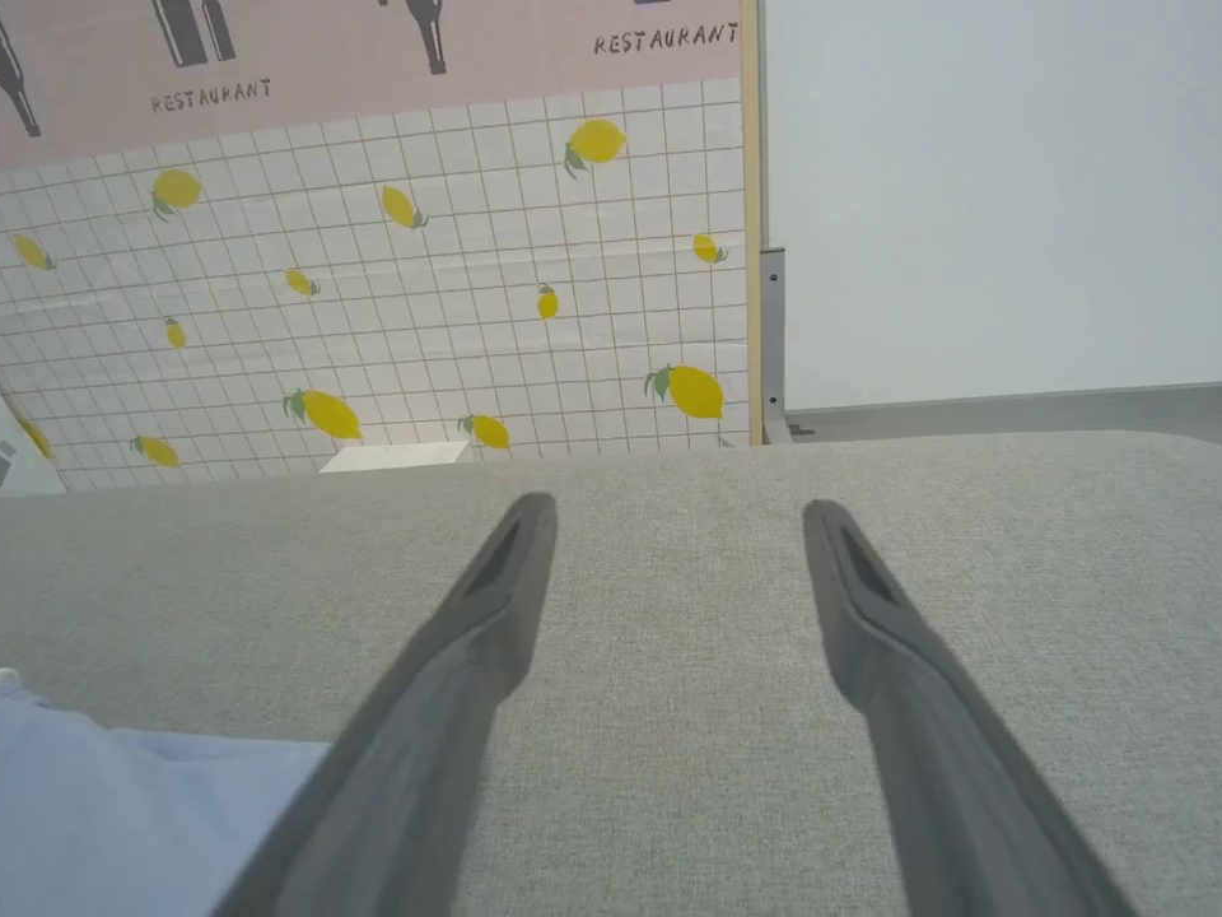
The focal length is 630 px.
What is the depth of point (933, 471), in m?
0.395
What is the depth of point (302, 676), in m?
0.282
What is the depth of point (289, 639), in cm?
30.4
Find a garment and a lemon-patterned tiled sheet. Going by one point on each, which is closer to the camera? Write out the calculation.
Garment: at (26, 810), depth ≈ 22.4 cm
Lemon-patterned tiled sheet: at (433, 275), depth ≈ 84.7 cm
Comparison: 22.4 < 84.7
Answer: garment
